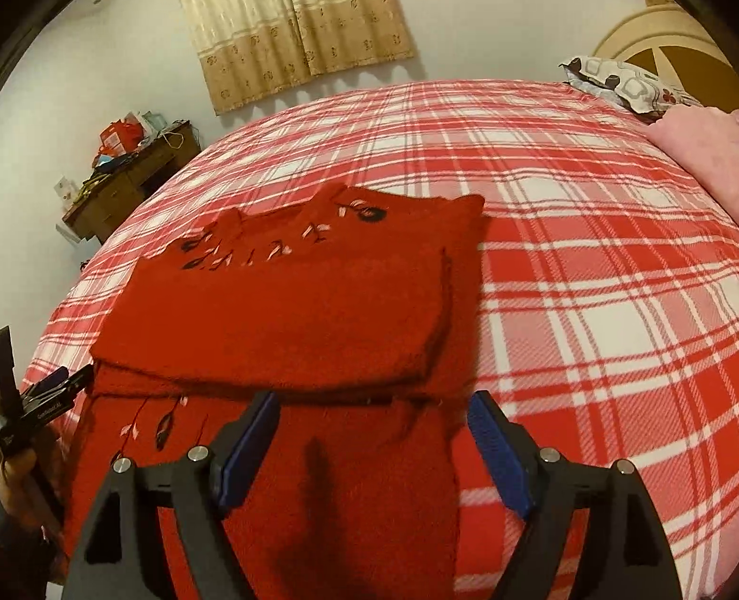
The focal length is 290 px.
Compared with the point at (167, 343), is the point at (377, 166) closer to the camera? True or false?
Answer: false
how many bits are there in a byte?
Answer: eight bits
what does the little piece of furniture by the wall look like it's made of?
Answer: it looks like it's made of wood.
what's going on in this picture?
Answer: a gripper is held over a partly folded red garment lying on a bed with a checked cover, with a curtain and a small piece of furniture in the background.
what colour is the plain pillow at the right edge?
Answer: light pink
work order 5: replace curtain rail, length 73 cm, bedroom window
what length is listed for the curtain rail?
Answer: the listed length is 73 cm.
Is the camera more than 0.09 meters away from the red sweater seen at (293, 311)? True or false?
Answer: true
How far is it from the red sweater seen at (293, 311) over to the point at (569, 344), in m? Just the number.
Answer: 0.167
